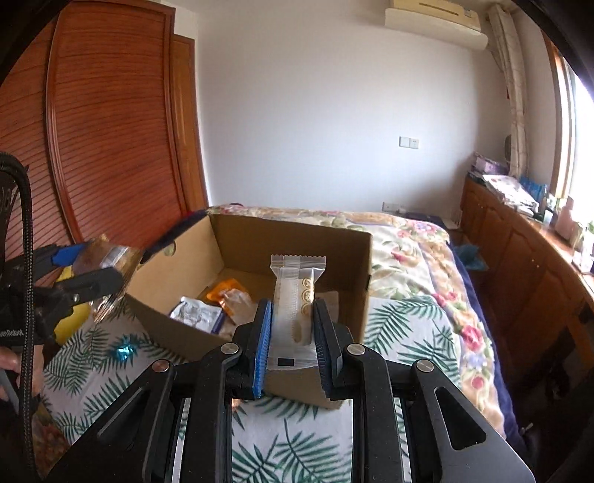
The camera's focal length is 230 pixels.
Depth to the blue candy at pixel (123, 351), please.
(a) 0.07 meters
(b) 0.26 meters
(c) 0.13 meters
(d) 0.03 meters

b

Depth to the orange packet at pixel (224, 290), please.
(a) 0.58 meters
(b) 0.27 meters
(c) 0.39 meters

c

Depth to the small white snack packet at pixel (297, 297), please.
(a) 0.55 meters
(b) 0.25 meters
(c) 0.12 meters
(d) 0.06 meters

c

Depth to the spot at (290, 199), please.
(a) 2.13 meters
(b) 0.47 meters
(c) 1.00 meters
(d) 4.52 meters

a

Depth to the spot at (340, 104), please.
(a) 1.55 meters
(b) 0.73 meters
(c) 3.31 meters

a

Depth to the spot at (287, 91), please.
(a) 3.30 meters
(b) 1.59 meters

b

